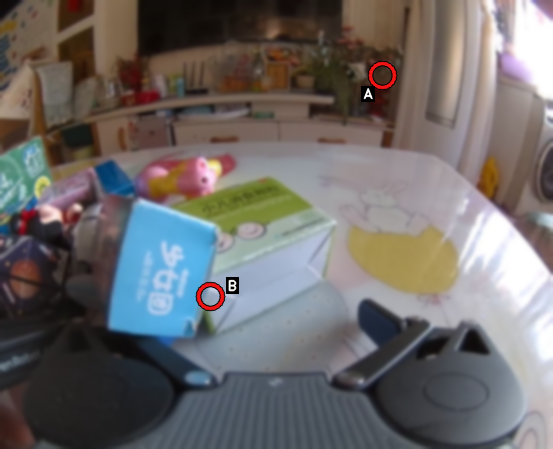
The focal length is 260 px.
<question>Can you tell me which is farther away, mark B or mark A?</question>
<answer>mark A</answer>
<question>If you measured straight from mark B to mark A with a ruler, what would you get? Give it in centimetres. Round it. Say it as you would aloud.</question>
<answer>one hundred fifty-two centimetres</answer>
